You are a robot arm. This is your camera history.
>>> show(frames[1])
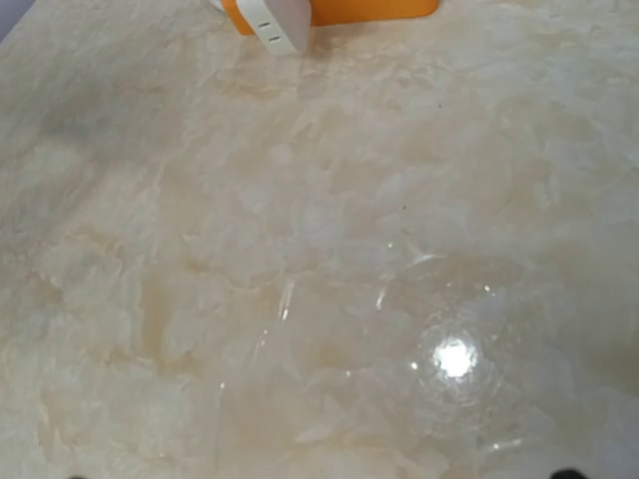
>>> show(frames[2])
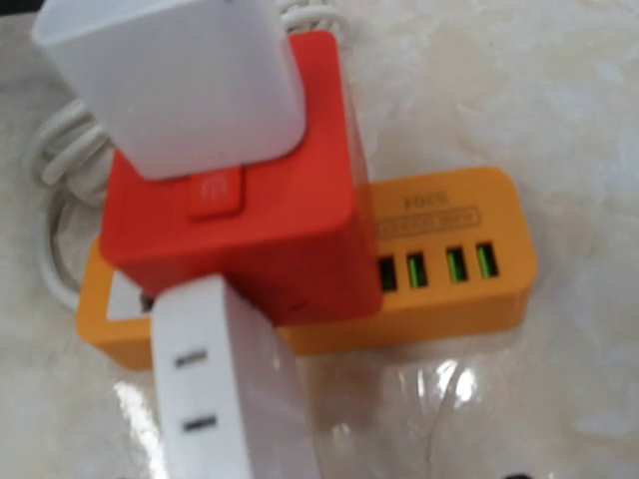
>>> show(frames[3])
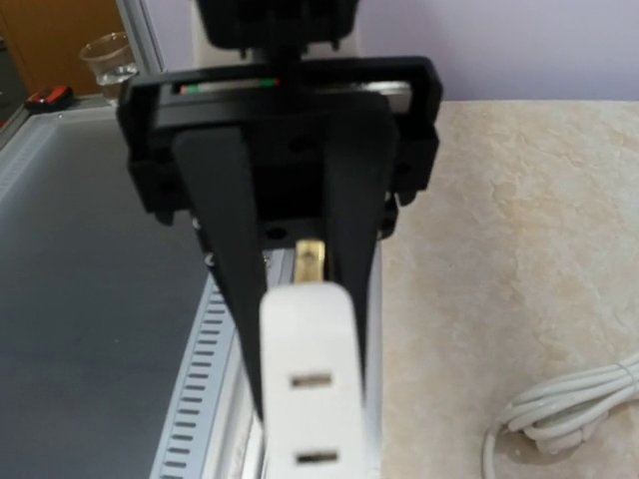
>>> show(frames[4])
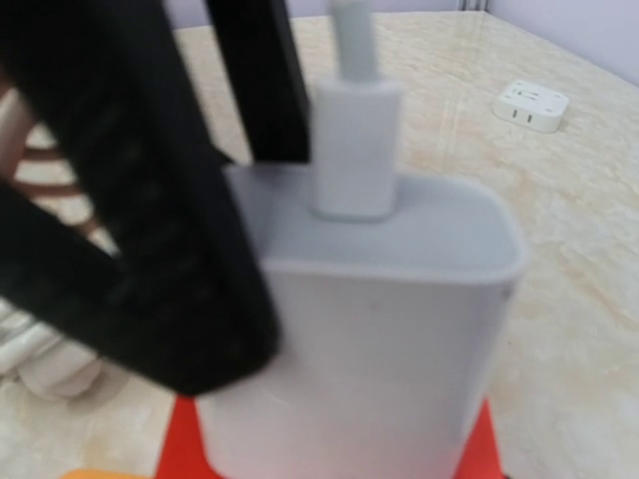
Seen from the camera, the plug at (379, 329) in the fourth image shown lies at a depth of 55 mm.
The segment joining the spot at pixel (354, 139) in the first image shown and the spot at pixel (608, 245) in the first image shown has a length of 149 mm.
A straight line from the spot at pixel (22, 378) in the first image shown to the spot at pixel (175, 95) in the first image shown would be 236 mm long.
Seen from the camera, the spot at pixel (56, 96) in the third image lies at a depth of 755 mm.
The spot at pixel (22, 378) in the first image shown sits 313 mm from the camera.
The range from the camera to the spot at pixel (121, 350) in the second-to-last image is 432 mm.
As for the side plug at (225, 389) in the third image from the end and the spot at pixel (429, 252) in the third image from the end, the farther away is the spot at pixel (429, 252) in the third image from the end.
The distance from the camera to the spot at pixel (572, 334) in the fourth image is 224 mm.
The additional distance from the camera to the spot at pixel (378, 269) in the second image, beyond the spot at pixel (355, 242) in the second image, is 44 mm.
